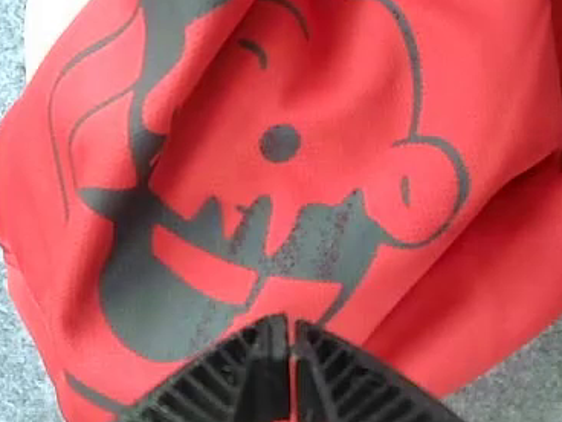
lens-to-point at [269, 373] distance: 12cm
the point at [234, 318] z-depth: 17cm
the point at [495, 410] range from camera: 23cm
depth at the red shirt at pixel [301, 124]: 16cm
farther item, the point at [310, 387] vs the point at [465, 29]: the point at [465, 29]
